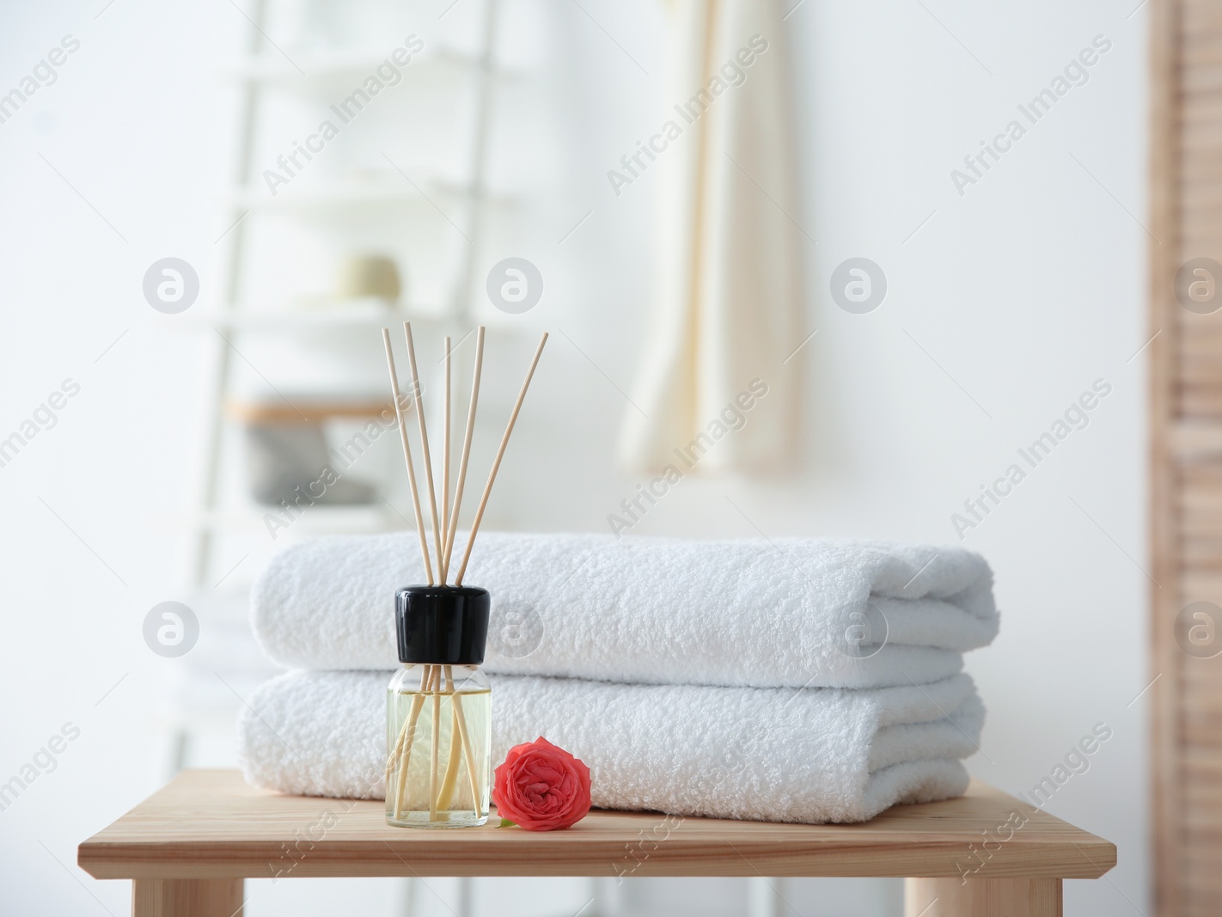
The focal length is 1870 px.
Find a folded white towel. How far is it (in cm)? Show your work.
Pixel: (650, 611)
Edges: (253, 600), (996, 616)
Apparent size = √((996 - 253)² + (616 - 600)²) = 743 px
Real size ≈ 34.6 cm
Distance = focal length × real size / apparent size = 1870 × 34.6 / 743 = 87.1 cm
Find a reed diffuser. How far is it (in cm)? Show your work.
Pixel: (440, 632)
Edges: (436, 825), (449, 339)
Apparent size = √((449 - 436)² + (825 - 339)²) = 486 px
Real size ≈ 21.7 cm
Distance = focal length × real size / apparent size = 1870 × 21.7 / 486 = 83.5 cm
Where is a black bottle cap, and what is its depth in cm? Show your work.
Pixel: (442, 625)
Edges: (396, 626), (485, 623)
Apparent size = √((485 - 396)² + (626 - 623)²) = 89 px
Real size ≈ 3.9 cm
Distance = focal length × real size / apparent size = 1870 × 3.9 / 89 = 81.9 cm
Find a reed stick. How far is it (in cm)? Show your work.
Pixel: (407, 453)
Edges: (385, 329), (432, 584)
Apparent size = √((432 - 385)² + (584 - 329)²) = 259 px
Real size ≈ 11.9 cm
Distance = focal length × real size / apparent size = 1870 × 11.9 / 259 = 85.9 cm
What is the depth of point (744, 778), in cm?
83.5
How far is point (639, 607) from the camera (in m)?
0.86
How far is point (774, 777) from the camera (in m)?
0.83
